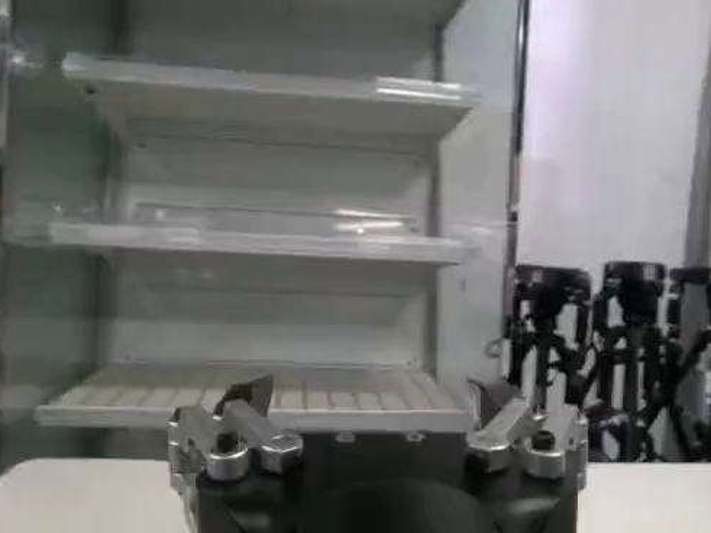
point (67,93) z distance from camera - 3ft
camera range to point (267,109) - 4ft
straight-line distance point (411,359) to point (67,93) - 4ft
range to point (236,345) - 4ft
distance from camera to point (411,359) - 5ft
